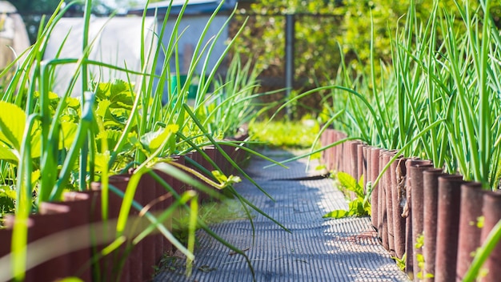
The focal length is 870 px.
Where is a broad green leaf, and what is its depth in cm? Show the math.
Location: (350, 212)
Opposite edges: (323, 217), (362, 206)
Span in the image = sqrt((362 - 323)^2 + (217 - 206)^2) = 41 px
Physical span ≈ 11.0 cm
Depth = focal length * physical span / span in the image = 870 * 11.0 / 41 = 233.4 cm
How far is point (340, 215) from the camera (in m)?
2.350
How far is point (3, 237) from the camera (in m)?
1.779
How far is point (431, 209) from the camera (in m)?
1.914
